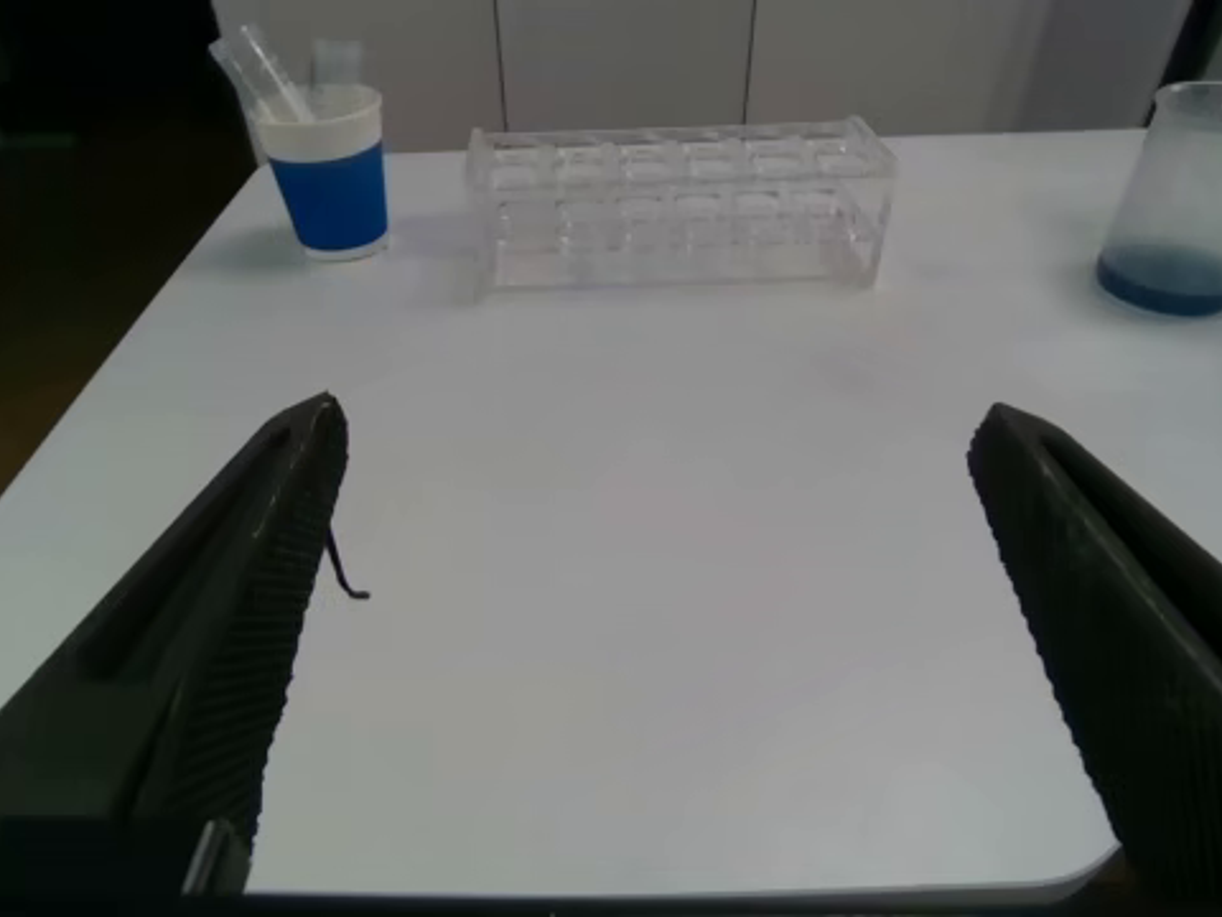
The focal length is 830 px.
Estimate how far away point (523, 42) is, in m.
1.294
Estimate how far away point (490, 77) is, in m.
1.321
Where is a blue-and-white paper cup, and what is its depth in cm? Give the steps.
Position in the image: (322, 151)
Endpoints: (317, 91), (325, 259)
Size in the image = √((325 − 317)² + (259 − 91)²) = 168 px
Real size ≈ 10.4 cm
Depth = focal length × real size / size in the image = 830 × 10.4 / 168 = 51.4 cm
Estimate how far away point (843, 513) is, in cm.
34.3
